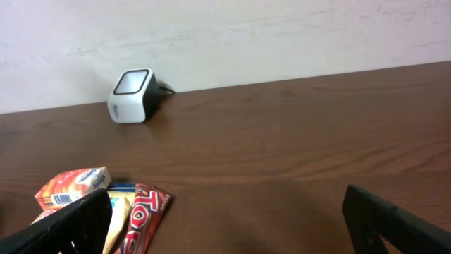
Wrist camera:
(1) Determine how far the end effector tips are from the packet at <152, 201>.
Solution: roughly 21.6 centimetres
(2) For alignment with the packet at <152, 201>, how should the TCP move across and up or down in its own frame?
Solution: left 8.9 centimetres, down 13.2 centimetres
